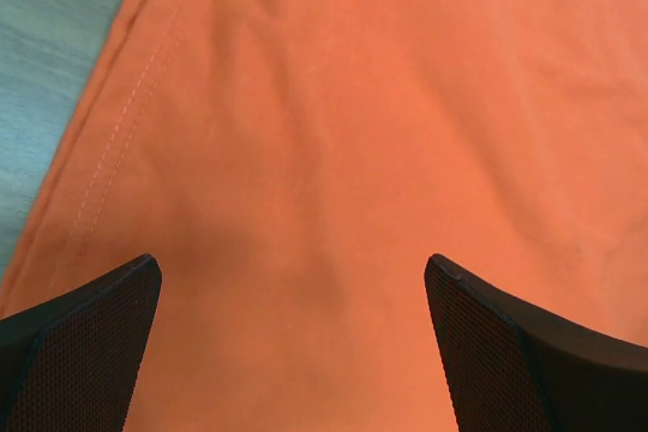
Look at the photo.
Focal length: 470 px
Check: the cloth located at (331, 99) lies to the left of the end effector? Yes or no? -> no
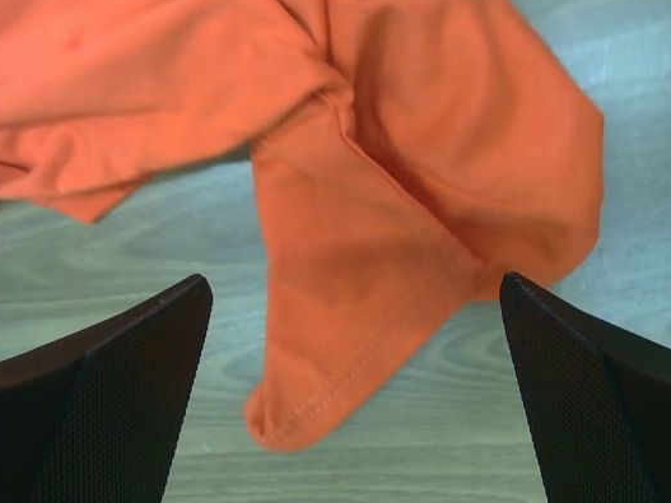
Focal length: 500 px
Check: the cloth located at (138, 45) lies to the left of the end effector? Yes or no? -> yes
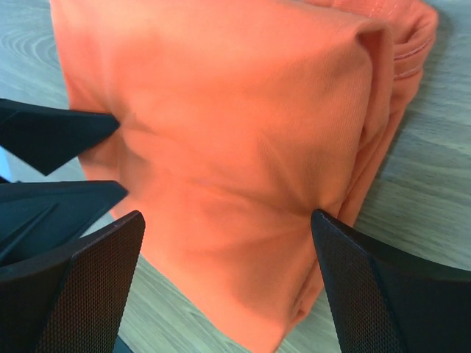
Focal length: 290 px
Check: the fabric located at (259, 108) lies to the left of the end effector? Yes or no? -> no
